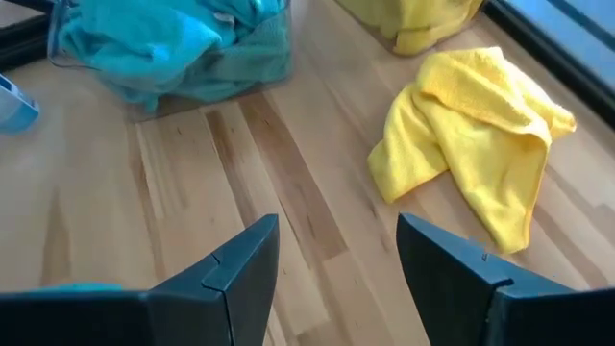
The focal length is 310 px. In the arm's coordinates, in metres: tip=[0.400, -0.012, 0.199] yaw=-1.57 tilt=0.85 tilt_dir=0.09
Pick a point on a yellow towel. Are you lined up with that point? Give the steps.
Yellow towel: pixel (475, 120)
Spot straight below the gripper: (349, 295)
Error right in the picture ≈ 0.145 m
Error up in the picture ≈ 0.173 m
Picture right, in the arm's axes = (cos(yaw), sin(yaw)) = (cos(-1.57), sin(-1.57)) = (0.001, -1.000)
Picture up, in the arm's axes = (-sin(yaw), cos(yaw)) = (1.000, 0.001)
Move = error right × picture right + error up × picture up = 0.145 × (0.001, -1.000) + 0.173 × (1.000, 0.001) = (0.173, -0.145) m
Target = tip + move = (0.400, -0.012) + (0.173, -0.145) = (0.573, -0.157) m
Distance to move = √(0.173² + (-0.145)²) = 0.226 m
Lined up (within 0.02 m)? 0.226 ≥ 0.02, so no
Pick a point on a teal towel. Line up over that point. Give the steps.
Teal towel: pixel (180, 47)
Spot straight below the gripper: (349, 295)
Error right in the picture ≈ -0.153 m
Error up in the picture ≈ 0.216 m
Picture right, in the arm's axes = (cos(yaw), sin(yaw)) = (cos(-1.57), sin(-1.57)) = (0.001, -1.000)
Picture up, in the arm's axes = (-sin(yaw), cos(yaw)) = (1.000, 0.001)
Move = error right × picture right + error up × picture up = -0.153 × (0.001, -1.000) + 0.216 × (1.000, 0.001) = (0.216, 0.153) m
Target = tip + move = (0.400, -0.012) + (0.216, 0.153) = (0.616, 0.141) m
Distance to move = √(0.216² + 0.153²) = 0.265 m
Lined up before moving (within 0.02 m)? 0.265 ≥ 0.02, so no
